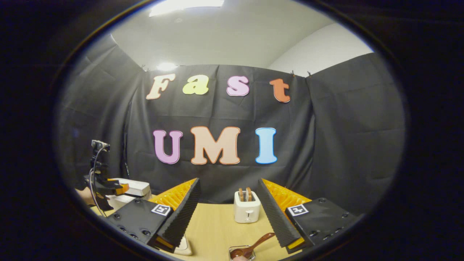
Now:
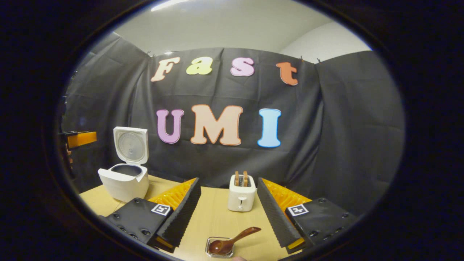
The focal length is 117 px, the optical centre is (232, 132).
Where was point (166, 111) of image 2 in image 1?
[163, 132]
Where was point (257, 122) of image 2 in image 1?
[254, 141]
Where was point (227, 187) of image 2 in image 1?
[231, 202]
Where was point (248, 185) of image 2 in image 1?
[253, 199]
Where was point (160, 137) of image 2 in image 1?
[158, 157]
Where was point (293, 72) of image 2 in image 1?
[285, 89]
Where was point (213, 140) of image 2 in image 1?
[213, 161]
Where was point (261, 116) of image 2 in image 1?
[257, 135]
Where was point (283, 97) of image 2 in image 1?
[277, 115]
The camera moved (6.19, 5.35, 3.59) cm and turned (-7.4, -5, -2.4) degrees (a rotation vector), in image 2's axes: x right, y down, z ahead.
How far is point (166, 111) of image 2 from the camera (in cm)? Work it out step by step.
Same point in image 1: (163, 132)
Lens distortion: too large to triangulate
Depth: about 79.4 cm
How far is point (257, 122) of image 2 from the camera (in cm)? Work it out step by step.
Same point in image 1: (254, 141)
Lens distortion: small
Corrected for the turn = (254, 141) rotated by (7.4, 5, 2.4) degrees = (265, 127)
Disparity in x = 265 - 257 = 8 px, too small to triangulate
Depth: about 82.0 cm
